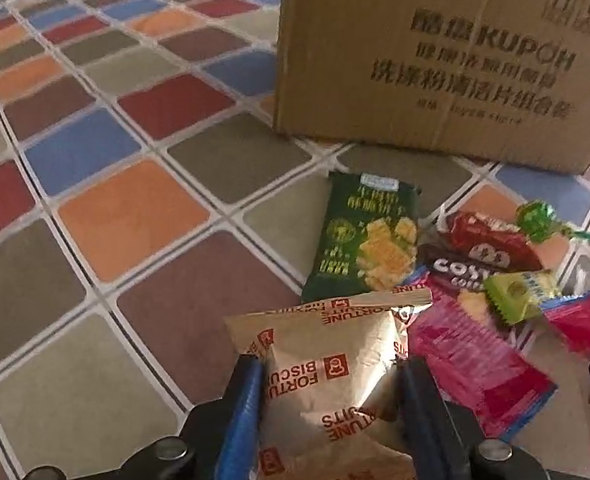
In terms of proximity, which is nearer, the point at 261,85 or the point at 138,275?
the point at 138,275

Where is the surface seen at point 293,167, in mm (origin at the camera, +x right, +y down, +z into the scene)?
(-1, -42, 253)

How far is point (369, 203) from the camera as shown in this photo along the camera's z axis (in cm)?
22.1

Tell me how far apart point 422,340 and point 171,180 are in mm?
160

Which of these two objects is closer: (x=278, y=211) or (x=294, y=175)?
(x=278, y=211)

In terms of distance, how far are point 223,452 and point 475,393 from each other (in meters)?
0.101

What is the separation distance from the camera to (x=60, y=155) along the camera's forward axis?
0.252 metres

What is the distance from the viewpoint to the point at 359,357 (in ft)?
0.353

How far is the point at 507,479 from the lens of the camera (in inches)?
2.46

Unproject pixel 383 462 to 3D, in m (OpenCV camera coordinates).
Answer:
(0.021, 0.054, 0.097)

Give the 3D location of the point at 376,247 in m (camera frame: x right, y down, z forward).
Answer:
(0.038, 0.003, 0.203)

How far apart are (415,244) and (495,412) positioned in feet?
0.299

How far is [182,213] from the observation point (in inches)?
8.82

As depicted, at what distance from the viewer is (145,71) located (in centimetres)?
32.6

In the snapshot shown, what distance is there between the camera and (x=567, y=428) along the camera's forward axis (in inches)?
6.10

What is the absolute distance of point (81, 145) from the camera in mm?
259

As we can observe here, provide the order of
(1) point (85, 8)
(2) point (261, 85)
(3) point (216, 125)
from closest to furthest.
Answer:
1. (3) point (216, 125)
2. (2) point (261, 85)
3. (1) point (85, 8)

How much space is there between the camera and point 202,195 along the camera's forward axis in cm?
23.4

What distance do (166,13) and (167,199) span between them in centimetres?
30.2

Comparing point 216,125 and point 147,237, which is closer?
point 147,237

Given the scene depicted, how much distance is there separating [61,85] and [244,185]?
204 mm

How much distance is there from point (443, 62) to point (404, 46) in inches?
0.97

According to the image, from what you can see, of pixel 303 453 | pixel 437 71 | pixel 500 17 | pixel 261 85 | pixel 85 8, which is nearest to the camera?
pixel 303 453
